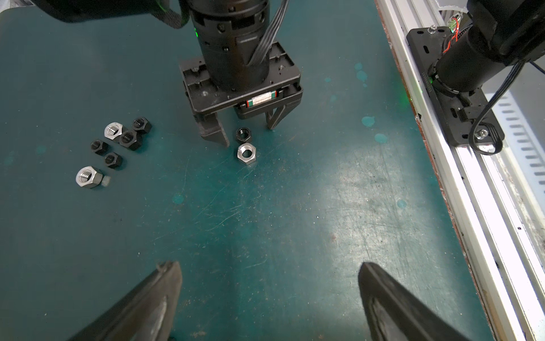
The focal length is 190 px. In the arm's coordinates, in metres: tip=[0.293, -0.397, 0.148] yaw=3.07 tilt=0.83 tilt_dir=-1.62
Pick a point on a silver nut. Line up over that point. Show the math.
Silver nut: pixel (246, 153)
Where the gripper would land: (272, 255)
Error right in the picture ≈ -0.034 m
Error up in the picture ≈ 0.119 m
Picture right, in the arm's axes = (cos(yaw), sin(yaw)) = (cos(3.07), sin(3.07)) = (-0.997, 0.072)
Picture up, in the arm's axes = (-sin(yaw), cos(yaw)) = (-0.072, -0.997)
Move = error right × picture right + error up × picture up = -0.034 × (-0.997, 0.072) + 0.119 × (-0.072, -0.997) = (0.025, -0.121) m
Goal = tip + move = (0.293, -0.397) + (0.025, -0.121) = (0.318, -0.518) m
Distance to move = √(0.025² + (-0.121)²) = 0.124 m
Lined up already (within 0.02 m)? 0.124 ≥ 0.02, so no
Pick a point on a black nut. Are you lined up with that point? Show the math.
Black nut: pixel (243, 134)
Where the gripper would land: (272, 255)
Error right in the picture ≈ -0.039 m
Error up in the picture ≈ 0.145 m
Picture right, in the arm's axes = (cos(yaw), sin(yaw)) = (cos(3.07), sin(3.07)) = (-0.997, 0.072)
Picture up, in the arm's axes = (-sin(yaw), cos(yaw)) = (-0.072, -0.997)
Move = error right × picture right + error up × picture up = -0.039 × (-0.997, 0.072) + 0.145 × (-0.072, -0.997) = (0.028, -0.147) m
Goal = tip + move = (0.293, -0.397) + (0.028, -0.147) = (0.321, -0.544) m
Distance to move = √(0.028² + (-0.147)²) = 0.150 m
Lined up (within 0.02 m)? 0.150 ≥ 0.02, so no
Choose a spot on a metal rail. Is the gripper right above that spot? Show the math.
Metal rail: pixel (459, 189)
Where the gripper would land: (272, 255)
Error right in the picture ≈ 0.235 m
Error up in the picture ≈ 0.070 m
Picture right, in the arm's axes = (cos(yaw), sin(yaw)) = (cos(3.07), sin(3.07)) = (-0.997, 0.072)
Picture up, in the arm's axes = (-sin(yaw), cos(yaw)) = (-0.072, -0.997)
Move = error right × picture right + error up × picture up = 0.235 × (-0.997, 0.072) + 0.070 × (-0.072, -0.997) = (-0.239, -0.053) m
Goal = tip + move = (0.293, -0.397) + (-0.239, -0.053) = (0.054, -0.450) m
Distance to move = √((-0.239)² + (-0.053)²) = 0.245 m
Lined up (within 0.02 m)? 0.245 ≥ 0.02, so no
